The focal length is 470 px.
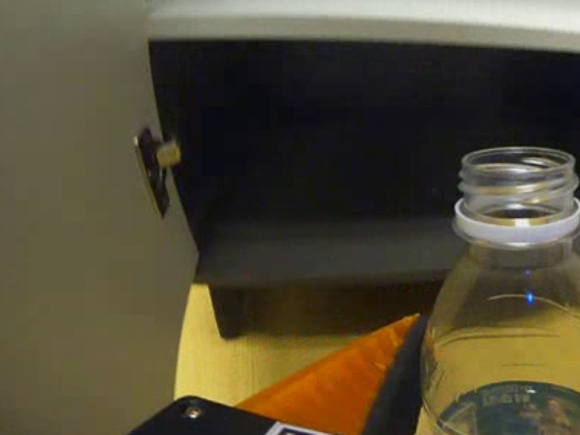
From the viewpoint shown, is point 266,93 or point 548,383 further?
point 266,93

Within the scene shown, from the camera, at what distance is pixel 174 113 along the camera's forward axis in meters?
0.299

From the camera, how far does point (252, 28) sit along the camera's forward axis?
0.774 feet

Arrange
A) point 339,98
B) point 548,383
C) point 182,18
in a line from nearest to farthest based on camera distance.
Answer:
point 548,383, point 182,18, point 339,98

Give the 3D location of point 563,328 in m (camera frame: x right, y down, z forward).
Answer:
(0.065, 0.035, 0.100)

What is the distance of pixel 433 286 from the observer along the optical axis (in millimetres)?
440

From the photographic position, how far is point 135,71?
233mm

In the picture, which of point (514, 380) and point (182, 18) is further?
point (182, 18)

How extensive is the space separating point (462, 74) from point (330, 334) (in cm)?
36.7

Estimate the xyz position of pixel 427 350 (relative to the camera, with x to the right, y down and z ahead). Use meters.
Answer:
(0.037, 0.046, 0.131)

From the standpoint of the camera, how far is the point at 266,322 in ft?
1.460

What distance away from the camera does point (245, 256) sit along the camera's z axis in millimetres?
354

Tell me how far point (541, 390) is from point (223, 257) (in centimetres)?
27.5

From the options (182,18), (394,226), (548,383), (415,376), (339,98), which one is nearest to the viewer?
(548,383)

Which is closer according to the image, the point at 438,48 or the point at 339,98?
the point at 438,48

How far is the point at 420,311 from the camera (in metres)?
0.425

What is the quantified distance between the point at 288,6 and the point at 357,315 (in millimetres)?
312

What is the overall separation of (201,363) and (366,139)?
30.8 centimetres

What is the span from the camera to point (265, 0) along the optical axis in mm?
262

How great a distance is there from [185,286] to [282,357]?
0.473ft

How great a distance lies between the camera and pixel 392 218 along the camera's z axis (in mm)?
372

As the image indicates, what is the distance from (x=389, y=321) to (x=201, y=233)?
192mm

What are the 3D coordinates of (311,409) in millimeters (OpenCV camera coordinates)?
(0, 54, 109)
